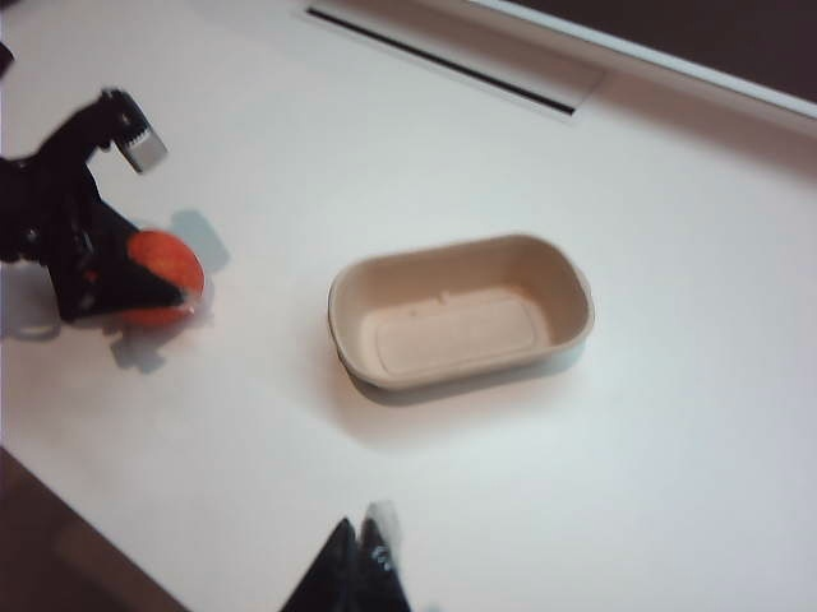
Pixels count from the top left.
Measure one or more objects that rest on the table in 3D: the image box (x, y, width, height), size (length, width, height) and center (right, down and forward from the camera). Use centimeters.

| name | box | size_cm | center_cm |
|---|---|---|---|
| beige rectangular bowl | [328, 236, 266, 154] | [18.7, 11.2, 4.7] | [3.8, 1.2, 44.1] |

